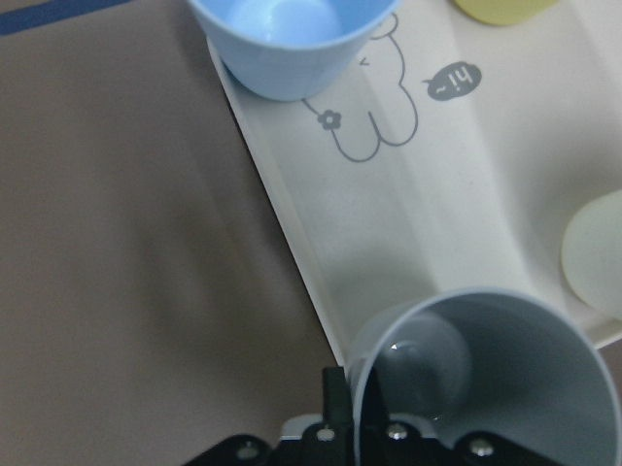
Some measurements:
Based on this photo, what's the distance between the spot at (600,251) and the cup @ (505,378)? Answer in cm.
7.3
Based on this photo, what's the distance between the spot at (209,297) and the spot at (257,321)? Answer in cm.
2.3
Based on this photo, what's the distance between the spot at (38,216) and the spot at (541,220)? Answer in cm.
23.1
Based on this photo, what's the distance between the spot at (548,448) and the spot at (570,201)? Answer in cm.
12.8
